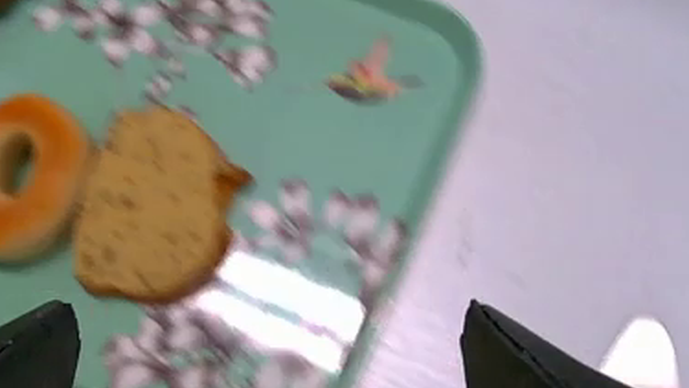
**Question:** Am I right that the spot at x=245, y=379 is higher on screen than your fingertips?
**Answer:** no

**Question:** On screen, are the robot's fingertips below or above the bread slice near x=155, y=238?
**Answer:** below

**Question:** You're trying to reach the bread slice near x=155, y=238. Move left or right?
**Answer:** left

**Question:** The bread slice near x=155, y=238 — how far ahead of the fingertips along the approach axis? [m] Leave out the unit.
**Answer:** 0.173

